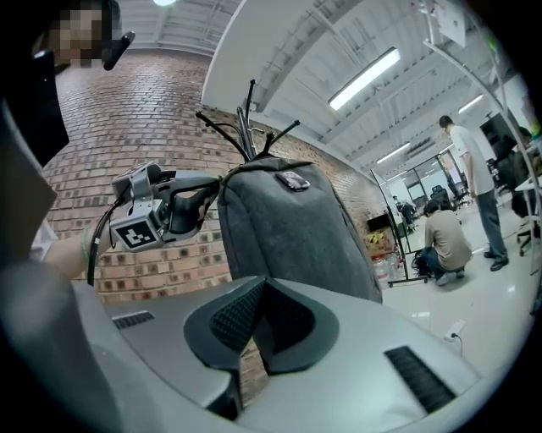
**Question:** The small metal tag seen at (x=291, y=179) is how far from the camera, in cm?
**Answer:** 23.4 cm

**Question:** Please report the distance between the lens and the bag seen at (x=288, y=237). (in cm)
**Answer:** 16.3 cm

**Question:** Could you estimate how far the spot at pixel (x=285, y=271) is from the camera, in cm?
**Answer:** 14.7 cm

**Question:** i need the depth for the spot at pixel (x=362, y=144)
(in cm)
**Answer:** 242.4 cm

**Question:** Am I right that the spot at pixel (x=276, y=123) is closer to the camera than the spot at pixel (x=225, y=313), or not?
**Answer:** no

**Question:** Can you tell how far the spot at pixel (x=355, y=235) is from the camera, in cm?
**Answer:** 23.0 cm

